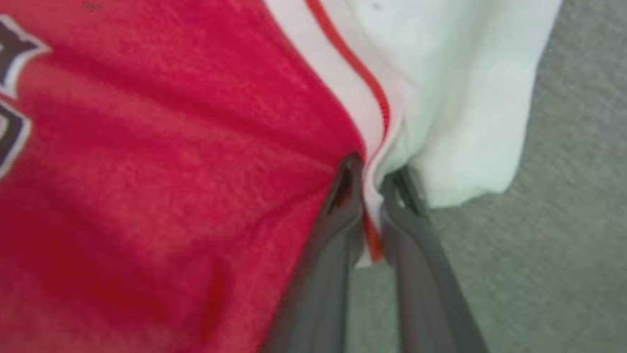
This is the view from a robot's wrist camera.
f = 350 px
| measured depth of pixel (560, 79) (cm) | 8.1 |
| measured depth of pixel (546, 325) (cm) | 9.8 |
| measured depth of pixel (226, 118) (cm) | 9.9 |
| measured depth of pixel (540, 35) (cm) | 7.9 |
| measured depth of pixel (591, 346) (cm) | 9.9 |
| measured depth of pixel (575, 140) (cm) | 8.4 |
